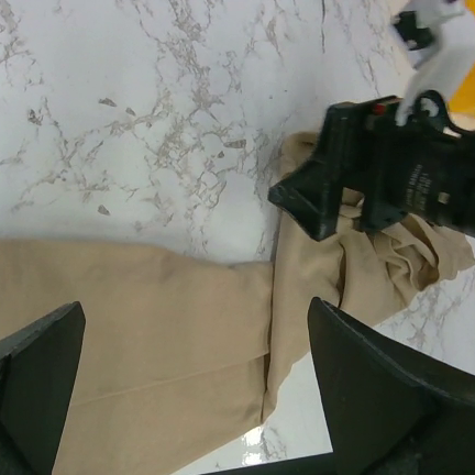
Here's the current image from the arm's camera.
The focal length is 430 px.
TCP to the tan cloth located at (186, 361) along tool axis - 0.087 m.
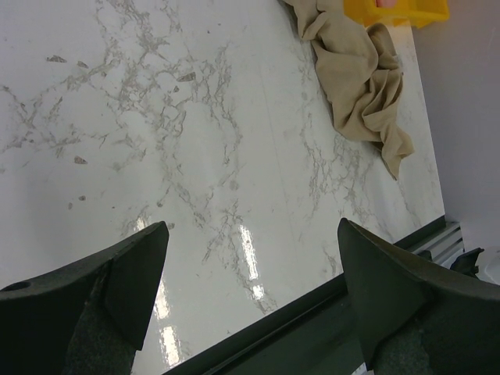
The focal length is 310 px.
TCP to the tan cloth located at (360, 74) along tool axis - 0.358 m.
